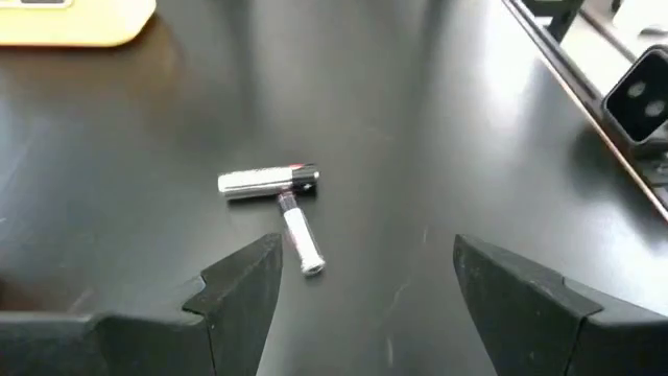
the battery at (265, 182) sideways correction: left 4.9 centimetres
the yellow tray at (75, 22) sideways distance from gripper: left 21.8 centimetres
gripper approach distance the battery at (265, 182): 7.7 centimetres
gripper-frame vertical shift to the yellow tray at (75, 22): up 9.2 centimetres
